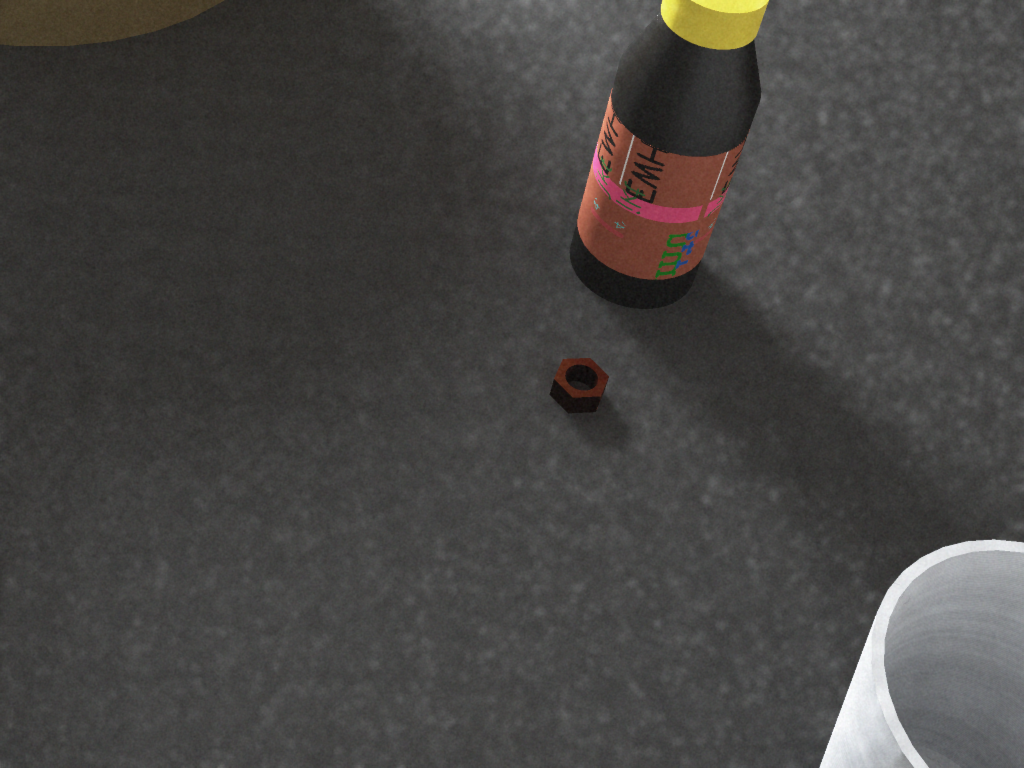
- From where the camera sits, does point (999, 633) lie nearer than the bottle at (668, 151)?
= Yes
- How far from the nut at (583, 375) is point (946, 751)? [centimeters] Number only.
= 15.9
- Tell me how far into the scene point (600, 211) sits, measured from the camera. [centimeters] Number only.
= 47.9
